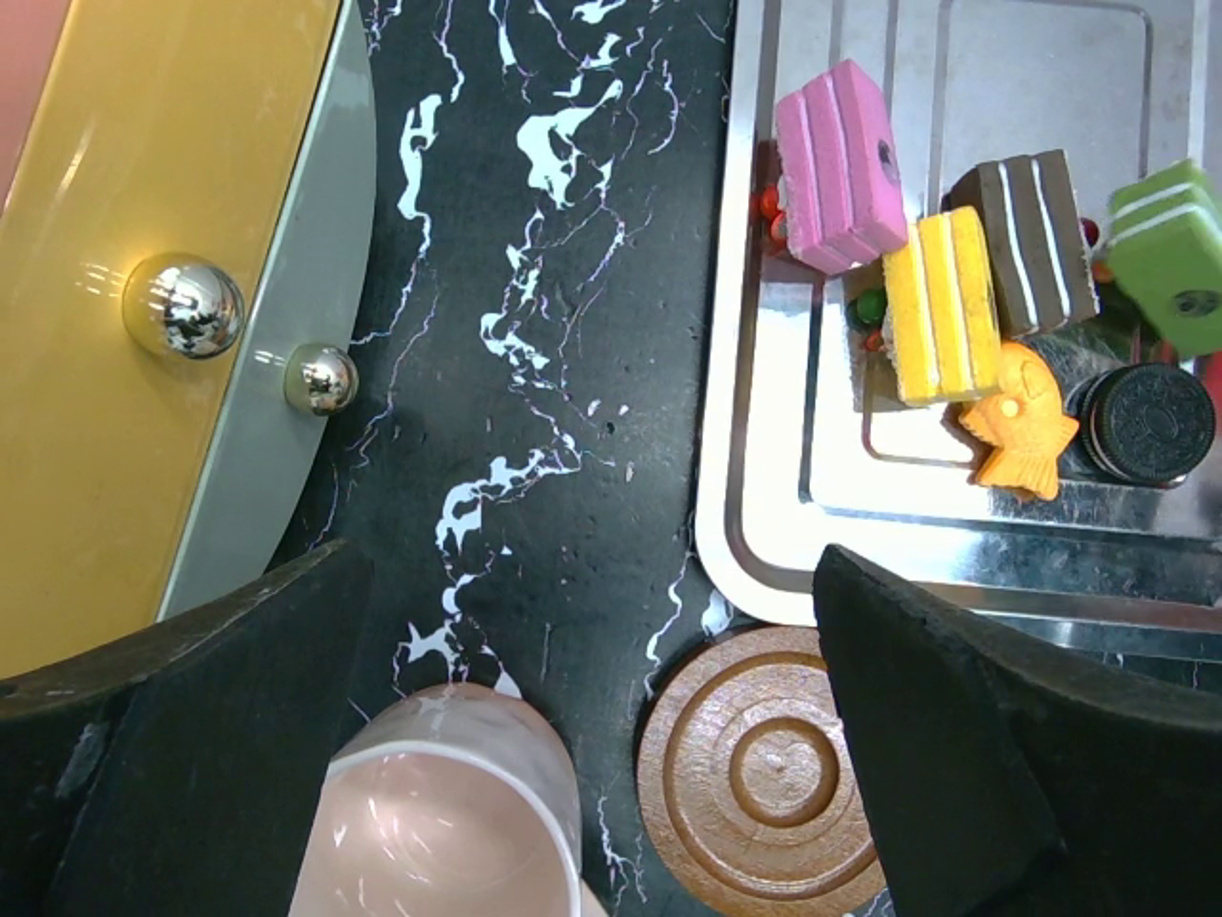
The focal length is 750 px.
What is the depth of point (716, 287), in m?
0.289
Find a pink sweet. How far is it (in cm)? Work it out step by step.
Location: (846, 220)
Opposite edges: (823, 75), (851, 264)
Apparent size = √((851 - 823)² + (264 - 75)²) = 191 px
True size ≈ 6.8 cm
Distance = focal length × true size / apparent size = 750 × 6.8 / 191 = 26.7 cm
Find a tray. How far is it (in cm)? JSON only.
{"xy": [812, 463], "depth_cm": 29.1}
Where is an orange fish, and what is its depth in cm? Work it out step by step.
Location: (1020, 421)
Opposite edges: (999, 486), (1039, 358)
Apparent size = √((1039 - 999)² + (486 - 358)²) = 134 px
True size ≈ 4.9 cm
Distance = focal length × true size / apparent size = 750 × 4.9 / 134 = 27.4 cm
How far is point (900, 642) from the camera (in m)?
0.105
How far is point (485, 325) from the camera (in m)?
0.294
